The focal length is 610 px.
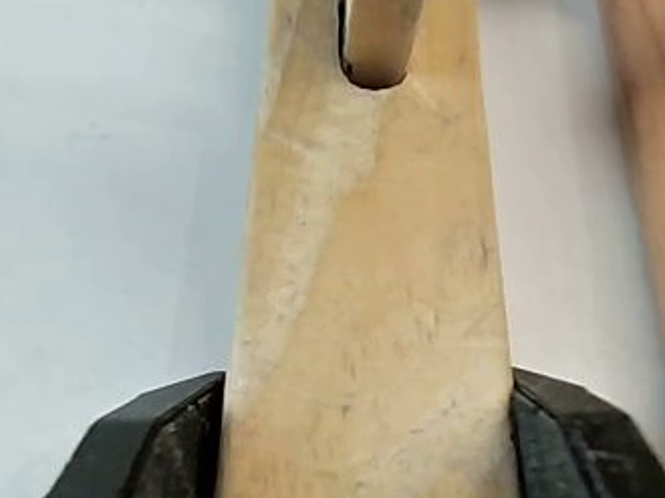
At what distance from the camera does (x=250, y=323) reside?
88mm

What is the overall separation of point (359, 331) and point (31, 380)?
0.171ft

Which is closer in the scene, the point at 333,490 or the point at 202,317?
the point at 333,490

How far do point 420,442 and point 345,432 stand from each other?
1.0 cm

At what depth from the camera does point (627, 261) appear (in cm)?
11.6

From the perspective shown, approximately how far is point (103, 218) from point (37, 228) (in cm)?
1.1

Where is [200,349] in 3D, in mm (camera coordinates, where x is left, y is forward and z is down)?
(21, 96, 16)

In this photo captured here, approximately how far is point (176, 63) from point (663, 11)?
3.93 inches

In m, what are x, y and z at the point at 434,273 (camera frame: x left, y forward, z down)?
(-0.015, 0.092, 0.004)

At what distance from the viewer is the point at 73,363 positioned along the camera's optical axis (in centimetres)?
9.6

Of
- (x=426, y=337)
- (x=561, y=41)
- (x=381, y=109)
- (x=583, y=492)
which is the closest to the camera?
(x=583, y=492)

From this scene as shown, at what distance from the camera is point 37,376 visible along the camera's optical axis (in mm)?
95

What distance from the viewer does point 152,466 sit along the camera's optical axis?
65 mm

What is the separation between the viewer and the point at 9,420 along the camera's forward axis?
0.091 metres

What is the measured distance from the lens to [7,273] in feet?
0.340

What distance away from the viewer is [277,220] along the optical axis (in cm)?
9.7

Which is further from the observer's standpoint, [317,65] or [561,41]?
[561,41]

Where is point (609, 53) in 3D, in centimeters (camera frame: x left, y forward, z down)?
(-6.3, 14.6, -4.3)

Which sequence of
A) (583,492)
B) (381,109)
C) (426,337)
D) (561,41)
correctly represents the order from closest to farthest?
(583,492), (426,337), (381,109), (561,41)

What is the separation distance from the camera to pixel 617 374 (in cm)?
10.4

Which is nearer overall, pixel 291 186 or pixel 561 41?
pixel 291 186

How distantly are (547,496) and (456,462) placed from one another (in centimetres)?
1.3

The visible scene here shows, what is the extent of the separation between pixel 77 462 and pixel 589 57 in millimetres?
136
